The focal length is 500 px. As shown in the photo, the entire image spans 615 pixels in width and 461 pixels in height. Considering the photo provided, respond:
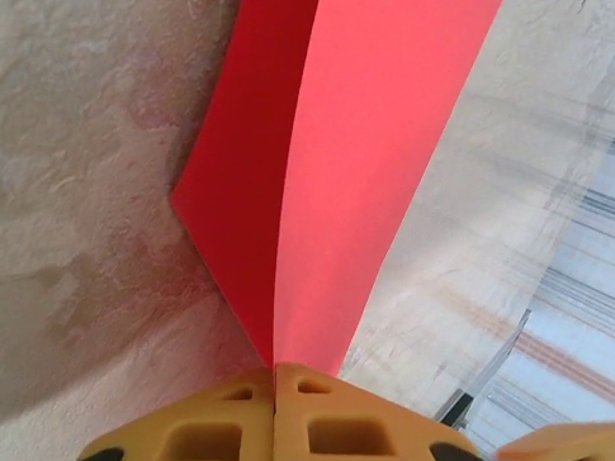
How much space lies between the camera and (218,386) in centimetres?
8.2

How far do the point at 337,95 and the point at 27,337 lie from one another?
2.78 inches

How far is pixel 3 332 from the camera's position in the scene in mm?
70

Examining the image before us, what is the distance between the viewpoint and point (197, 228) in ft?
0.28

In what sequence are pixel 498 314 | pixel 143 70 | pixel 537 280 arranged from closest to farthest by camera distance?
1. pixel 143 70
2. pixel 498 314
3. pixel 537 280

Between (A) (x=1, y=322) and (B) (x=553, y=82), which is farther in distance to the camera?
(B) (x=553, y=82)

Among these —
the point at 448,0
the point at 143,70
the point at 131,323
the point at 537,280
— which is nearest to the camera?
the point at 143,70

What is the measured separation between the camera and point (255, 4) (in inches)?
2.86

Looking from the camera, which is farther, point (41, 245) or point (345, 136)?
point (345, 136)

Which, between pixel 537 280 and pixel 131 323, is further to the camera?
pixel 537 280

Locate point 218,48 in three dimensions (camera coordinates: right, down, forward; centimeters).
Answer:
(-1.4, -2.9, 7.7)

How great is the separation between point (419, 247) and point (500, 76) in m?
0.07

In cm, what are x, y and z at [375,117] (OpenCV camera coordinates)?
(1.6, -2.7, 11.7)

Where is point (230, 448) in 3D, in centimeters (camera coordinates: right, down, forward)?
(-1.1, 3.2, 7.3)

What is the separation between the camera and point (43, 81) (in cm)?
5.8

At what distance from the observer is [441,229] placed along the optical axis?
21.6cm

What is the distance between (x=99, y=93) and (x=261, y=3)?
0.090ft

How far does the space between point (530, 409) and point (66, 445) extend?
30.86 inches

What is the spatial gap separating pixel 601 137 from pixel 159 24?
0.50 m

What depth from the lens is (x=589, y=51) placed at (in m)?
0.28

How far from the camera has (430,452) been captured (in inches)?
2.51

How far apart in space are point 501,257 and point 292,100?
0.32 metres

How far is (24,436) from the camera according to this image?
8.3cm
